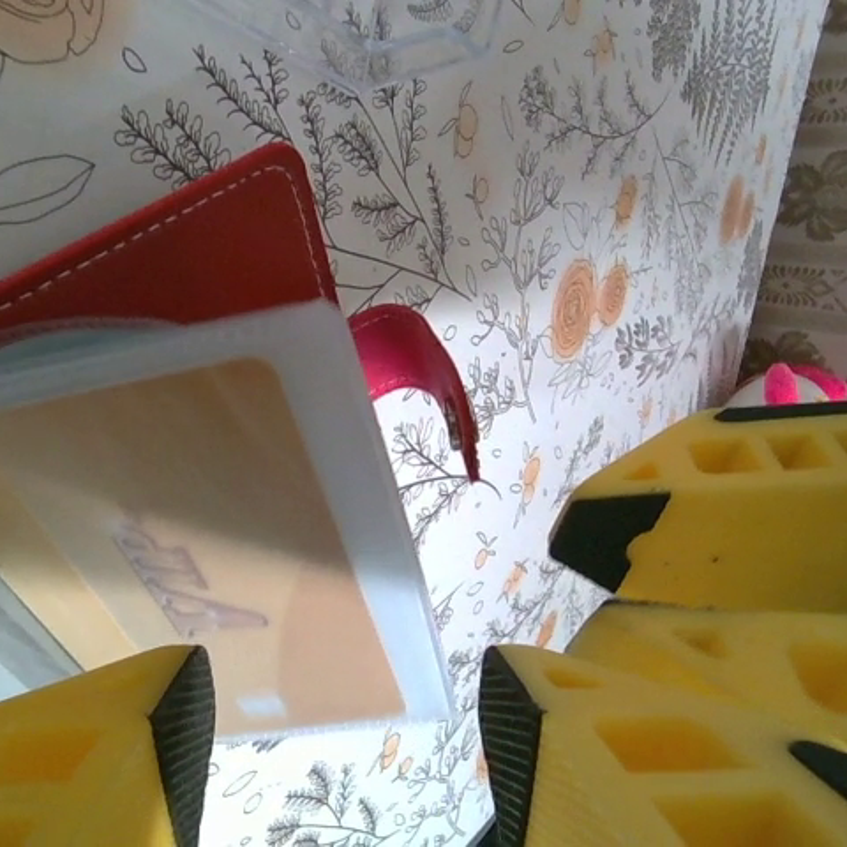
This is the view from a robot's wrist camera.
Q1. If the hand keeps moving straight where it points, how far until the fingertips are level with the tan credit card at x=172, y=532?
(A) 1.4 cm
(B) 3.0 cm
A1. A

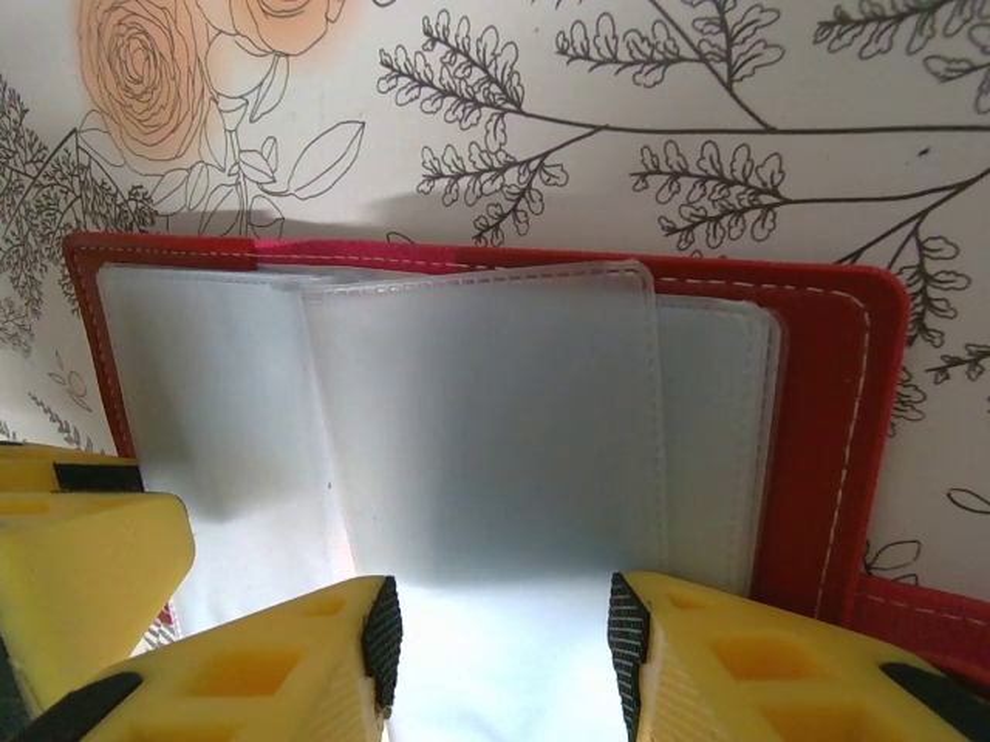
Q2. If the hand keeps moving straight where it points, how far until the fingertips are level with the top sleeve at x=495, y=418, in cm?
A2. 0.9 cm

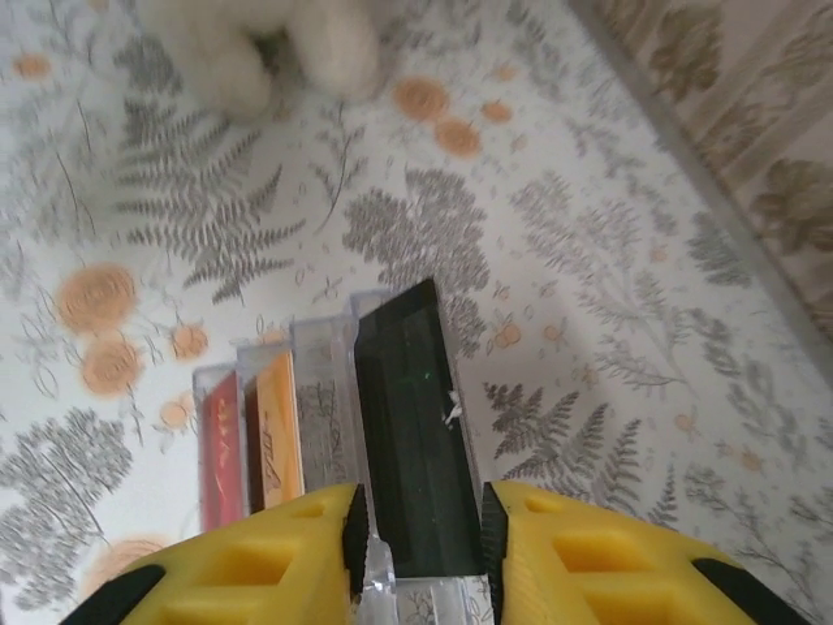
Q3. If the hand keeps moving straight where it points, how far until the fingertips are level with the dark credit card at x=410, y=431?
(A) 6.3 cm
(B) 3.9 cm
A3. A

